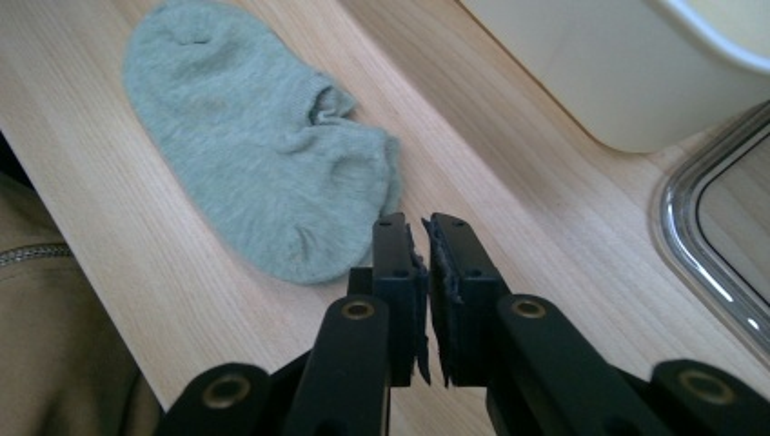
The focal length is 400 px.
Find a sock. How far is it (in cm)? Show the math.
Pixel: (287, 169)
Endpoints: (196, 202), (315, 71)
Size in pixels = √((315 - 196)² + (202 - 71)²) = 177 px
True size ≈ 8.1 cm
Depth = focal length × true size / size in pixels = 400 × 8.1 / 177 = 18.3 cm
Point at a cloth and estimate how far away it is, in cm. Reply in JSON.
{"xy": [75, 391], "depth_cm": 18.9}
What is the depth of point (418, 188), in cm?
17.8
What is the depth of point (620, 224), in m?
0.167
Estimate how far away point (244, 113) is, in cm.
18.3
